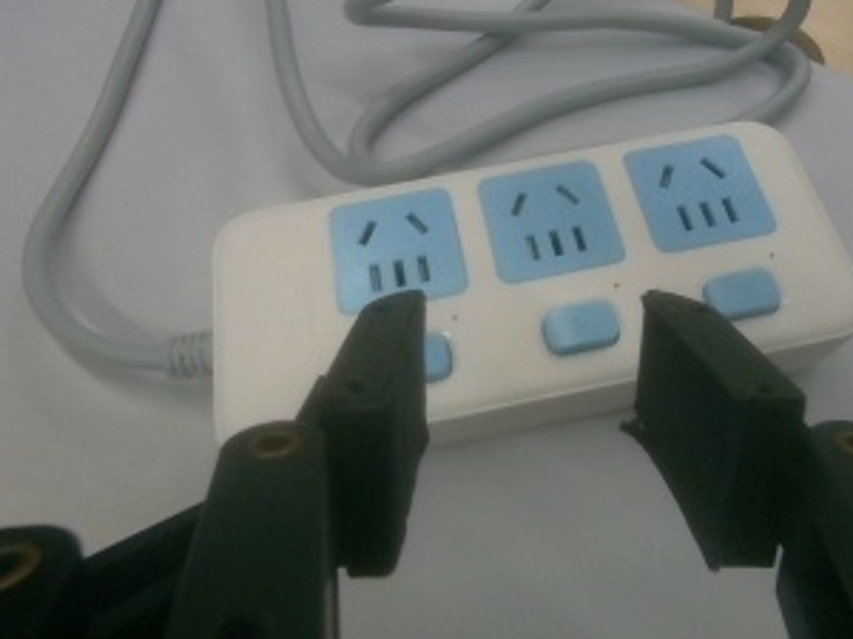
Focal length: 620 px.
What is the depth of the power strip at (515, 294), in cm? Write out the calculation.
Actual span ≈ 16.3 cm
Edge pixels: (217, 350), (835, 236)
Span in pixels = √((835 - 217)² + (350 - 236)²) = 628 px
Distance = focal length · actual span / span in pixels = 620 · 16.3 / 628 = 16.1 cm
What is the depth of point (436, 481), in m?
0.17
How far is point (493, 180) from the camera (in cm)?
17.4
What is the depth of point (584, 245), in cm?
16.4
